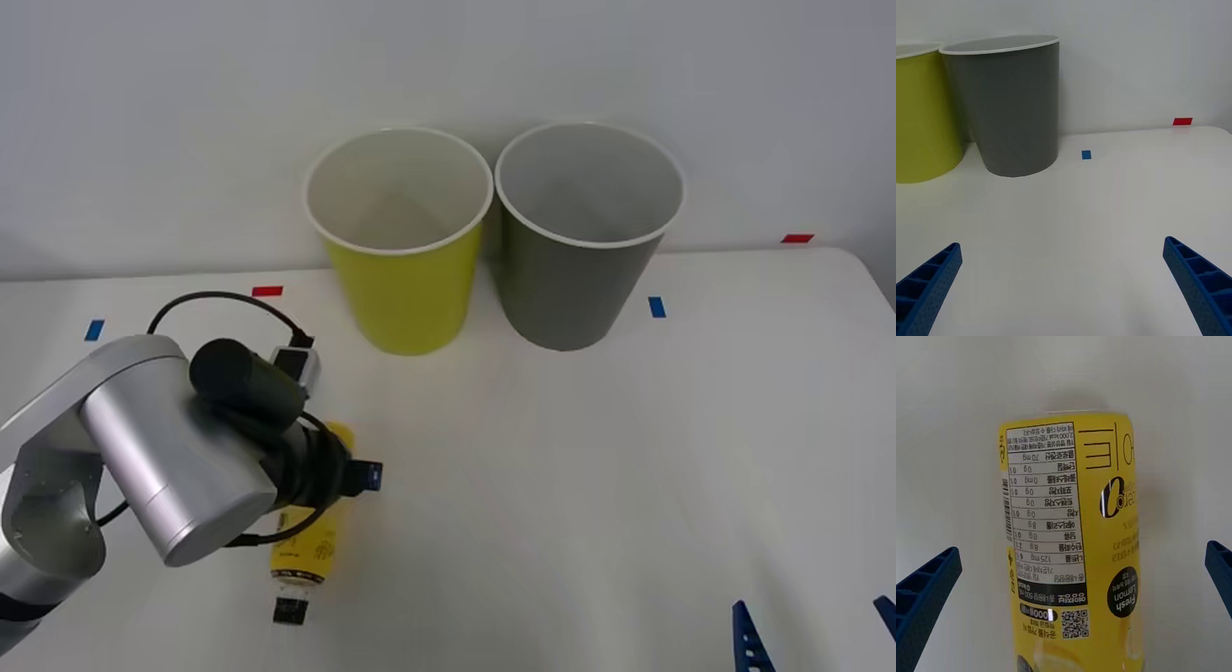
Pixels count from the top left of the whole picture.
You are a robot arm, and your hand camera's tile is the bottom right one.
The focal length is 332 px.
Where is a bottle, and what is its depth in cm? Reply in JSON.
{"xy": [1072, 568], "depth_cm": 13.2}
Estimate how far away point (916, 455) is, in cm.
18.8
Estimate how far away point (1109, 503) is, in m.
0.135
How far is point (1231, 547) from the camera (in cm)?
18.8
